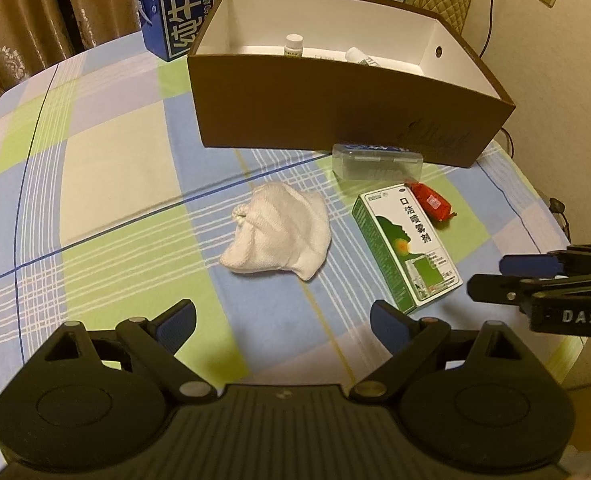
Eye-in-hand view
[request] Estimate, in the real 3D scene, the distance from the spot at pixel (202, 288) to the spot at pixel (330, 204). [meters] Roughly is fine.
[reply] 0.15
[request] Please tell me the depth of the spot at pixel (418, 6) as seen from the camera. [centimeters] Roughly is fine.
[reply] 57
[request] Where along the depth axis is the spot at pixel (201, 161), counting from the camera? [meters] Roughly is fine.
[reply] 0.30
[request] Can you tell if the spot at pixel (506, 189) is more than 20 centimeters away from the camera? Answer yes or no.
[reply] yes
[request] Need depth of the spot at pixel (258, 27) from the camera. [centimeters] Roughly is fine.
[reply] 38
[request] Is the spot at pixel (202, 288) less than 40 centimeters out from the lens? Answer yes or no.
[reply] yes
